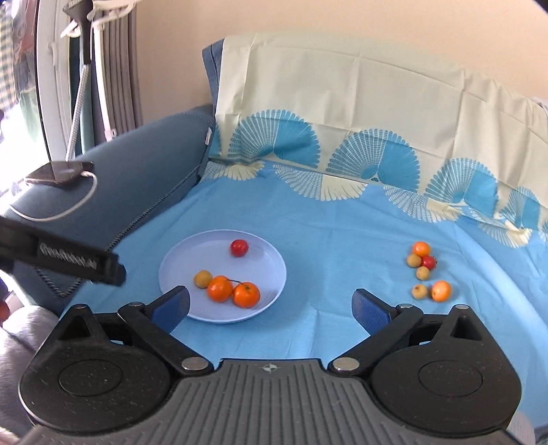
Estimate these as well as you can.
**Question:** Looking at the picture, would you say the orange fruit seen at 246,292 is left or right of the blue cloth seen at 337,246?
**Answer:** left

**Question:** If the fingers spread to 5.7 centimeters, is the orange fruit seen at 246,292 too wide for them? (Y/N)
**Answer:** N

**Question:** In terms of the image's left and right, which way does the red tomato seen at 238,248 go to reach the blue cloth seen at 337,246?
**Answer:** right

